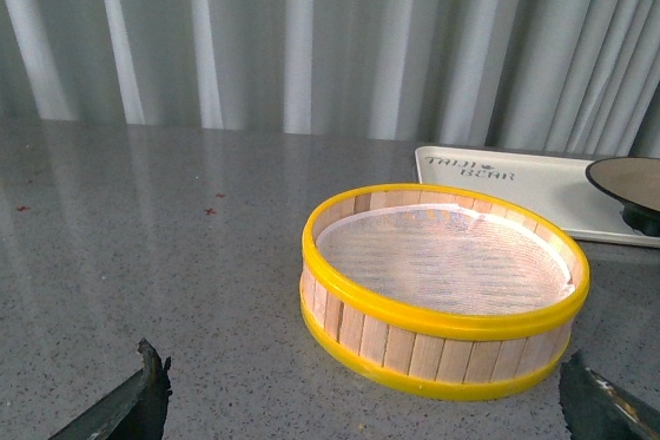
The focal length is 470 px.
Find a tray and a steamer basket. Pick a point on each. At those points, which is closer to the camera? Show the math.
Tray: pixel (549, 186), depth ≈ 67.1 cm
Steamer basket: pixel (434, 354), depth ≈ 29.3 cm
Comparison: 29.3 < 67.1
Answer: steamer basket
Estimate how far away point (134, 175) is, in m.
0.626
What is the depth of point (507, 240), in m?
0.430
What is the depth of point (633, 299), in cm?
43.0
